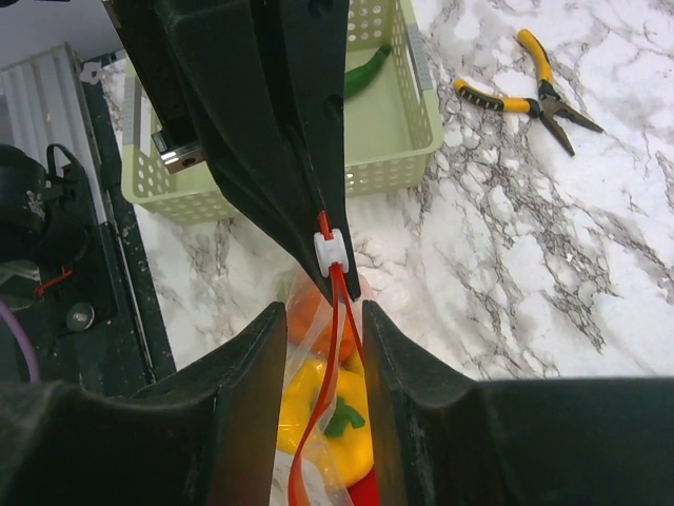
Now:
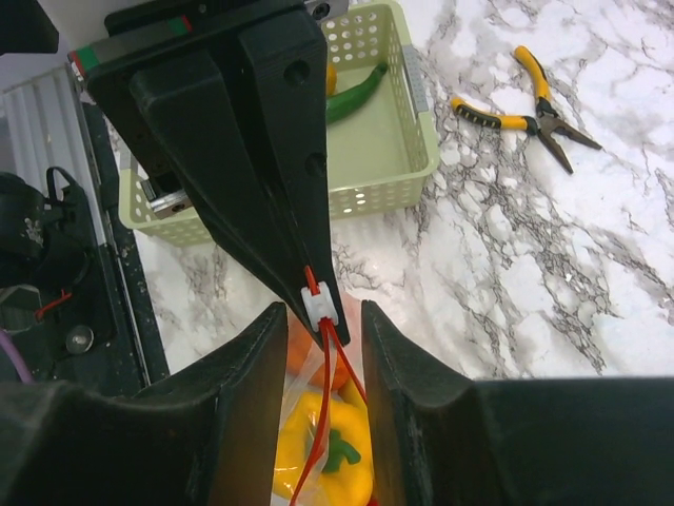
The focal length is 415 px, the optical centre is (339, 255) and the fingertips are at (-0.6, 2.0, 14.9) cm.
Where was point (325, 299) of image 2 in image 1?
[337, 245]
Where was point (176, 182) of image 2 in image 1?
[190, 130]
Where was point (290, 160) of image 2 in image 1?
[308, 101]
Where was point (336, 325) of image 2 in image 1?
[346, 273]
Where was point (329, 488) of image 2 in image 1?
[333, 449]
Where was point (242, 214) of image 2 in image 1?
[260, 155]
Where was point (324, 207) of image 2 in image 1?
[339, 154]
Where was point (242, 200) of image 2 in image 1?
[260, 141]
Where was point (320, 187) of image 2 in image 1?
[336, 132]
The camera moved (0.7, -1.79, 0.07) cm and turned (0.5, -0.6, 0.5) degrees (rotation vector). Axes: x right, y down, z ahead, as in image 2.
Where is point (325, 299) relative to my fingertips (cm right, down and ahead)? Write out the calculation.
Match in image 1: (337, 245)
Lens distortion: small
With the camera's turn undone = (337, 245) rotated by (-0.5, 0.6, -0.5) degrees = (341, 249)
Disparity in y = 249 − 299 = -50 px
Pixels from centre = 249 − 255 = -6 px
Depth = (focal length × move down − pixels from centre × move ahead) / disparity = (415 × (-1.79) − (-6) × 0.07) / (-50) = (-742.85 − (-0.42)) / (-50) = -742.43 / (-50) = 14.8 cm
Right of the camera = (x − centre x) × depth / focal length = (325 − 339) × 14.8 / 415 = -0.5 cm
Down from the camera = (y − centre y) × depth / focal length = (299 − 255) × 14.8 / 415 = 1.6 cm
From the fingertips = (right, down, depth) − fingertips = (-0.5, 1.6, 14.8) − (-0.6, 2.0, 14.9) = (0.1, -0.4, -0.1) cm
Between the fingers? yes
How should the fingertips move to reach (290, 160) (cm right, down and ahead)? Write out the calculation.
Match in image 1: (308, 101)
Lens distortion: small
With the camera's turn undone = (308, 101) rotated by (-0.5, 0.6, -0.5) degrees = (311, 105)
Disparity in y = 105 − 160 = -55 px
Pixels from centre = 105 − 255 = -150 px
Depth = (focal length × move down − pixels from centre × move ahead) / disparity = (415 × (-1.79) − (-150) × 0.07) / (-55) = (-742.85 − (-10.5)) / (-55) = -732.35 / (-55) = 13.3 cm
Right of the camera = (x − centre x) × depth / focal length = (290 − 339) × 13.3 / 415 = -1.6 cm
Down from the camera = (y − centre y) × depth / focal length = (160 − 255) × 13.3 / 415 = -3.0 cm
From the fingertips = (right, down, depth) − fingertips = (-1.6, -3.0, 13.3) − (-0.6, 2.0, 14.9) = (-1.0, -5.0, -1.6) cm
Between the fingers? no
